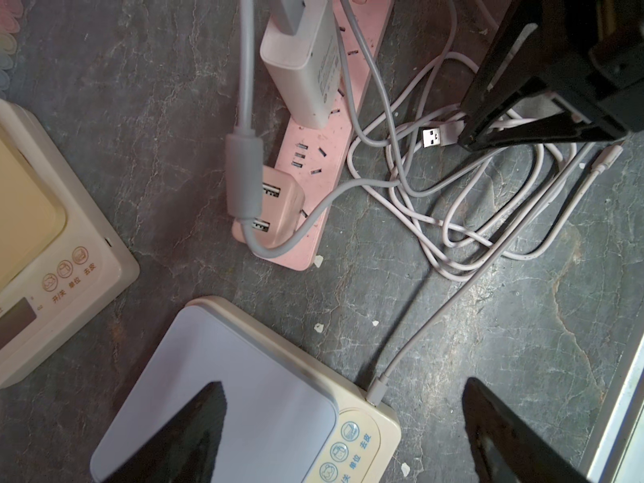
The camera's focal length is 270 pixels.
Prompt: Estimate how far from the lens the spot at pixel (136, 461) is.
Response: Roughly 67 millimeters.

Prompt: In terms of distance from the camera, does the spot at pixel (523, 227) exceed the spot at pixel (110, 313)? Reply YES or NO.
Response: NO

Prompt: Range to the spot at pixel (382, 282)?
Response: Its depth is about 207 millimeters.

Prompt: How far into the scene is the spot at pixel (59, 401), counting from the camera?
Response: Around 233 millimeters.

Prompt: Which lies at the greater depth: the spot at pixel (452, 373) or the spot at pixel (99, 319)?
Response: The spot at pixel (99, 319), by depth.

